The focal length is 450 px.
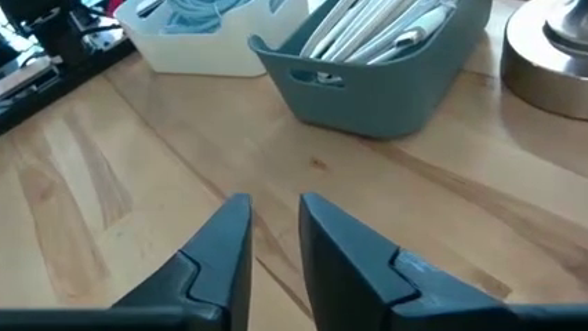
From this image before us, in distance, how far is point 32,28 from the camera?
19.93 inches

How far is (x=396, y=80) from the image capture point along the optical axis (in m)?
0.29

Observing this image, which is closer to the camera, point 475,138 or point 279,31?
point 475,138

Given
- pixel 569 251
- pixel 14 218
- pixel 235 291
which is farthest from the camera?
pixel 14 218

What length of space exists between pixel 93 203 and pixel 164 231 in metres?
0.09

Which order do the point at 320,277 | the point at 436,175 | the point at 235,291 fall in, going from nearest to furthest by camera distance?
the point at 235,291 < the point at 320,277 < the point at 436,175

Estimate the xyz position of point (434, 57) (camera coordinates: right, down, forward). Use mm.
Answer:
(90, -71, 300)

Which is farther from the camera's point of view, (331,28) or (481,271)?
(331,28)

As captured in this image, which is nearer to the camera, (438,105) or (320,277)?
(320,277)

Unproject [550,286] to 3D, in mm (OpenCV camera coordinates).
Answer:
(129, 61, 246)

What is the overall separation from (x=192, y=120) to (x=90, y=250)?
156 mm

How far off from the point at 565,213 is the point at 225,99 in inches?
11.62

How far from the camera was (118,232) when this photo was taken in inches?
13.91

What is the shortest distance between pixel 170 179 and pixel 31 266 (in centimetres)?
13.4

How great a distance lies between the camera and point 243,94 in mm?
442

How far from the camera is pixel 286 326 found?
265mm

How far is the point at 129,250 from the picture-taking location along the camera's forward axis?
0.34 meters

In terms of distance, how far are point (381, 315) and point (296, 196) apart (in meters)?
0.26

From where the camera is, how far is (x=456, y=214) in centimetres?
28.9

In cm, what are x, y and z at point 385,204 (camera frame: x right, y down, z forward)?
(5.9, 2.5, 30.7)

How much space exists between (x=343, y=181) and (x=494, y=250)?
106 millimetres

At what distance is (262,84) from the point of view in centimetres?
44.5

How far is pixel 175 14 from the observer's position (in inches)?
19.84
